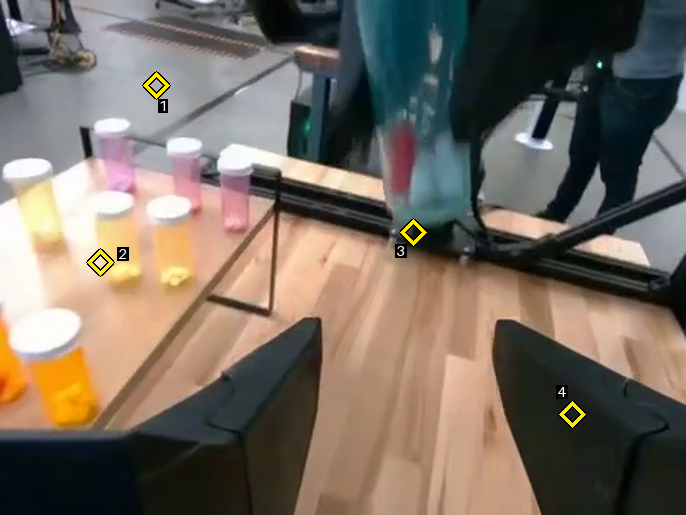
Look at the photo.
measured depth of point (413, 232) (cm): 66.2
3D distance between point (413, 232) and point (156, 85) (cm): 320.0
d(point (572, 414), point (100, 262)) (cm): 34.9
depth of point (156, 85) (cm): 329.9
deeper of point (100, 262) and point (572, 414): point (100, 262)
